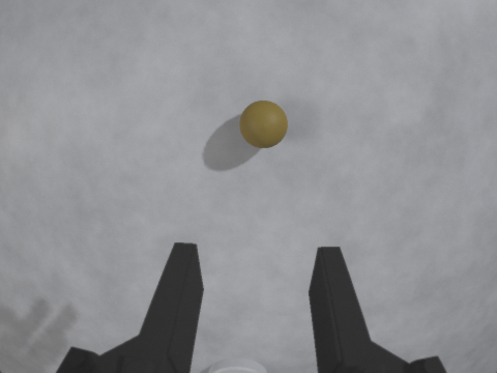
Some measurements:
required lateral move for pixel (3,193): left
lateral correction for pixel (124,10): left
forward reach from fingertips to the ball at pixel (263,124): 0.166m
the ball at pixel (263,124) lateral position vs fingertips: right: 0.002m
gap fingertips pixel (9,26): 0.387m
gripper approach distance pixel (3,193): 0.179m
gripper advance to level with pixel (124,10): 0.230m
